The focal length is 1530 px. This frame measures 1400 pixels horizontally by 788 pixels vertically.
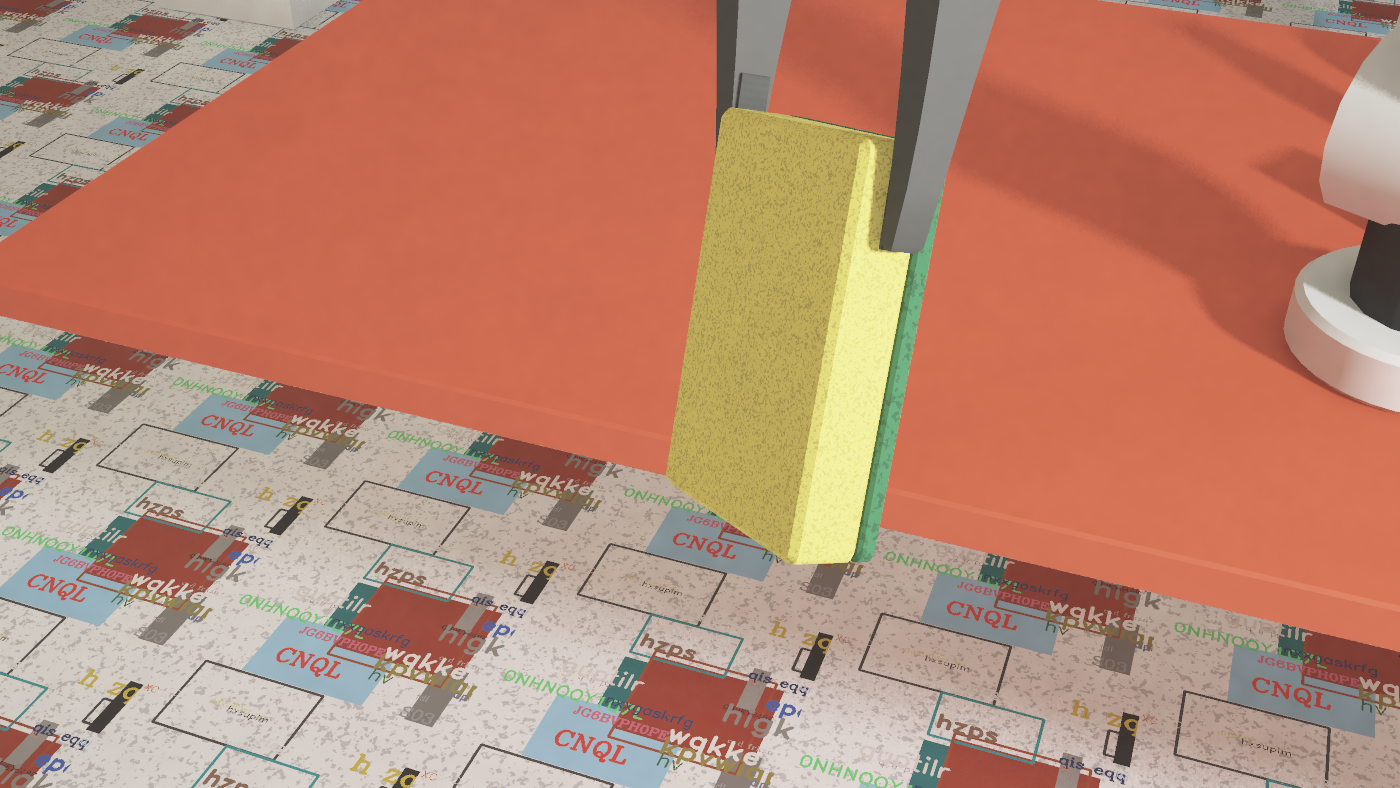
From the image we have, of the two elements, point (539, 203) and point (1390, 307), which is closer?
point (1390, 307)

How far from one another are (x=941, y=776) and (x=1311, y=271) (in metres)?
0.788

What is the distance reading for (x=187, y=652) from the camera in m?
1.649

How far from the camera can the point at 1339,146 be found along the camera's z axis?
79.7 cm

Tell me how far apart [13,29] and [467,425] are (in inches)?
103.42

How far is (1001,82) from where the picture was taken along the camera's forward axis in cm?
117.4

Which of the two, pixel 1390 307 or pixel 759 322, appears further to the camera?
pixel 1390 307

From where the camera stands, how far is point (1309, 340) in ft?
2.780

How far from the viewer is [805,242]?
0.398m

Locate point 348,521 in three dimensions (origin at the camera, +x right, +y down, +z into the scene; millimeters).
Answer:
(-419, 152, 1828)

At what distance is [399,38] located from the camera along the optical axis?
1.237 m

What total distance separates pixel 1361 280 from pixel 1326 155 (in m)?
0.081

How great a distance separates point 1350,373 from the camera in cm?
82.7

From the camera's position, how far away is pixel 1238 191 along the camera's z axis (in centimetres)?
103.2

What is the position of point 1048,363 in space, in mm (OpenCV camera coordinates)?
(196, -17, 863)

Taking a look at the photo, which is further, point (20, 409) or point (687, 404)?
point (20, 409)

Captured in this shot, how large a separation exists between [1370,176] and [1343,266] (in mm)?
102
